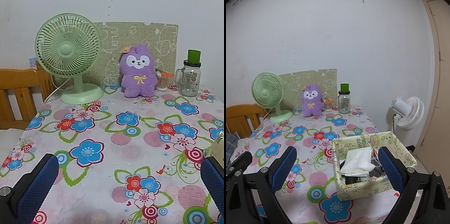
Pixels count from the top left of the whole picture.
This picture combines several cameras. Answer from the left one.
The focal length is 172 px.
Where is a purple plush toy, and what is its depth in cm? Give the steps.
Pixel: (138, 72)
Opposite edges: (123, 73), (155, 70)
Apparent size = sqrt((155 - 123)^2 + (73 - 70)^2) = 32 px
Real size ≈ 12.9 cm
Distance from the camera = focal length * real size / apparent size = 172 * 12.9 / 32 = 69.3 cm
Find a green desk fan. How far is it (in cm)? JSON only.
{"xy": [68, 57], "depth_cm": 48.6}
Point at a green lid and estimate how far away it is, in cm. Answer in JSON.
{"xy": [194, 56], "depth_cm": 60.5}
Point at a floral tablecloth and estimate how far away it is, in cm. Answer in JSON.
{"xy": [127, 134], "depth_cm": 45.6}
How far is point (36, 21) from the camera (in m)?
0.613
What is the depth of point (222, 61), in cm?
75.4
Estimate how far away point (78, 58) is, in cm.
50.2
